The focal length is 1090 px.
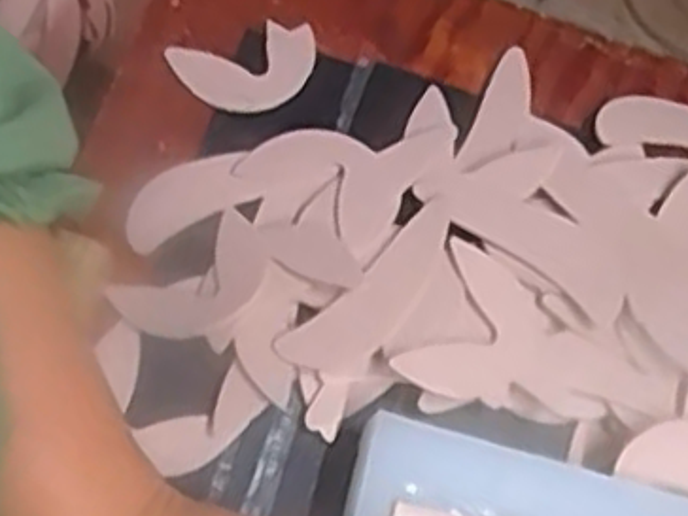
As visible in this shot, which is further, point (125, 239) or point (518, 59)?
point (518, 59)

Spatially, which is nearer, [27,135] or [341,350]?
[27,135]

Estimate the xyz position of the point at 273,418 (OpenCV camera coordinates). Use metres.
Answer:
(-0.029, 0.066, 0.448)

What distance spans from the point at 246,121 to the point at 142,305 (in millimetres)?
103

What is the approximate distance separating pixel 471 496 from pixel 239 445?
0.318ft

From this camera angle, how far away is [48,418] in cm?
38.1

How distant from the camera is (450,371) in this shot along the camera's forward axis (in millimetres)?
449

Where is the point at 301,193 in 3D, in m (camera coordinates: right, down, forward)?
(-0.019, -0.029, 0.491)

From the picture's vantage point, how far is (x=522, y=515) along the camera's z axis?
41.7 cm

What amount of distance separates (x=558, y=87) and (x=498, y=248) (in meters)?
0.114

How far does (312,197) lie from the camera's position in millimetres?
491

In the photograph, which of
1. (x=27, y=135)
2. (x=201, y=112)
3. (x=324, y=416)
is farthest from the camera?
(x=201, y=112)

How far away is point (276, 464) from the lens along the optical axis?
0.447 metres

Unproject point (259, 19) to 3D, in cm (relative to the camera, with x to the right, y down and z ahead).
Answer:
(-4.1, -11.6, 53.2)

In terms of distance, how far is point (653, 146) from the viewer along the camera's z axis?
0.530 metres

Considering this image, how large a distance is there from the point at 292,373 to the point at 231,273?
52 mm

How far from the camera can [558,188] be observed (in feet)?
1.641

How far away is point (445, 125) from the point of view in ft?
1.679

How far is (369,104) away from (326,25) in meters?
0.050

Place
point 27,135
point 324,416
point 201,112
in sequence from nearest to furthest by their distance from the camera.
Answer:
point 27,135
point 324,416
point 201,112

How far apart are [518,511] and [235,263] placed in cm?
15.6

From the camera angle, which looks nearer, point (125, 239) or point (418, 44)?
point (125, 239)

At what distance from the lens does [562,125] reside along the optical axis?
52.7 centimetres
